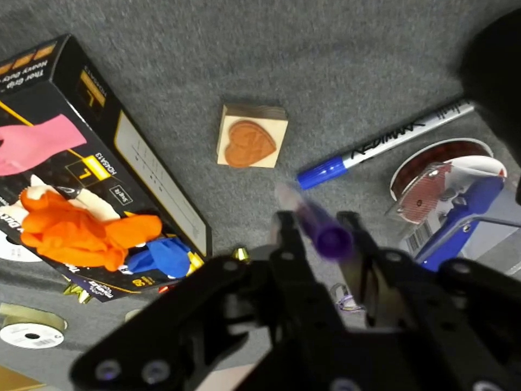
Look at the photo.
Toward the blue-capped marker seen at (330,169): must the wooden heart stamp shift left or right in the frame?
right
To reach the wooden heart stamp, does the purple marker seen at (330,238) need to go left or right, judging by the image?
left
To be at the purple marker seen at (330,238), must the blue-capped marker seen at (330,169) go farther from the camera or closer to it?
closer
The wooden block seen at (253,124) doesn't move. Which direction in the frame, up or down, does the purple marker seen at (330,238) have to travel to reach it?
up
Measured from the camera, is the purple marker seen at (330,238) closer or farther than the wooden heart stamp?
closer
